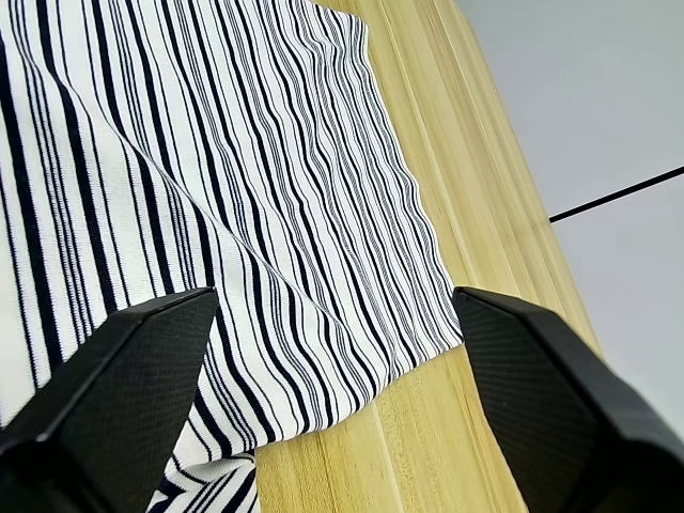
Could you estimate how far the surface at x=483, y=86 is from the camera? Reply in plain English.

From the viewpoint of this photo, the surface at x=483, y=86 is 66.0 cm away.

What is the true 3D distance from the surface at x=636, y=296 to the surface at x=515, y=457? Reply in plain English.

Measured point to point, the surface at x=636, y=296 and the surface at x=515, y=457 are 109.3 cm apart.

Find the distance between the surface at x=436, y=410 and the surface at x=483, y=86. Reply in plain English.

The real-world distance between the surface at x=436, y=410 and the surface at x=483, y=86 is approximately 68.7 cm.

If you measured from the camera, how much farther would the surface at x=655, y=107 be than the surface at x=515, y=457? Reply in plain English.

How much farther the surface at x=655, y=107 is than the surface at x=515, y=457 from the camera: 76.6 cm.

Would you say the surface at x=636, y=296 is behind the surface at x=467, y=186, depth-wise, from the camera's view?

Yep

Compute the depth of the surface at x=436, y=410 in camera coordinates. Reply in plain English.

From the viewpoint of this photo, the surface at x=436, y=410 is 21.9 cm away.

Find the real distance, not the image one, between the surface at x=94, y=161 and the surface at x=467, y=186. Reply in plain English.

A straight line from the surface at x=94, y=161 to the surface at x=467, y=186 would be 39.2 cm long.

